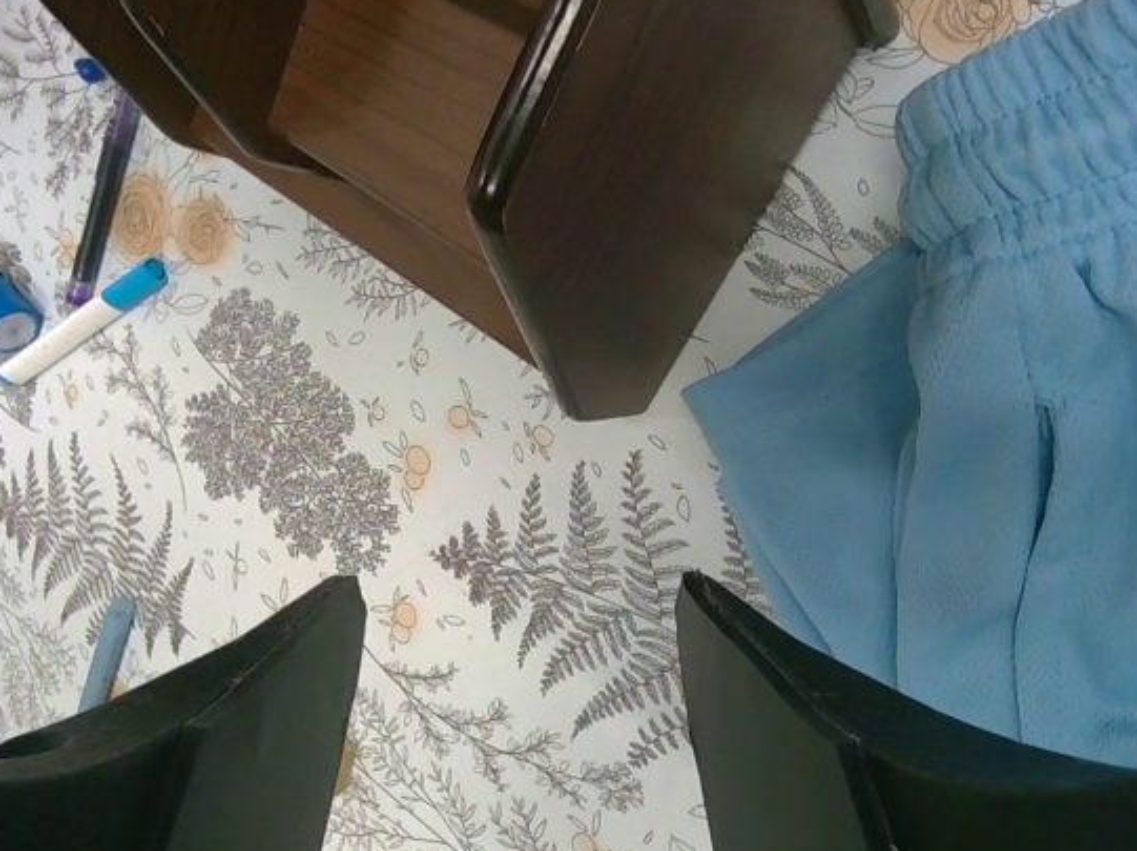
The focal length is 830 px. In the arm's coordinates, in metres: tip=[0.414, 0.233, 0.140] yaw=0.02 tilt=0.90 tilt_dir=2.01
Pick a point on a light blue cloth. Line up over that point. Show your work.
Light blue cloth: pixel (957, 454)
Going straight down, the gripper lands at: (705, 522)
Error right in the picture ≈ 0.070 m
Error up in the picture ≈ 0.024 m
Picture right, in the arm's axes = (cos(yaw), sin(yaw)) = (cos(0.02), sin(0.02)) = (1.000, 0.020)
Picture up, in the arm's axes = (-sin(yaw), cos(yaw)) = (-0.020, 1.000)
Move = error right × picture right + error up × picture up = 0.070 × (1.000, 0.020) + 0.024 × (-0.020, 1.000) = (0.070, 0.025) m
Target = tip + move = (0.414, 0.233) + (0.070, 0.025) = (0.484, 0.258) m
Length of the move = √(0.070² + 0.025²) = 0.074 m
Lined up before the move (within 0.02 m)? 0.074 ≥ 0.02, so no
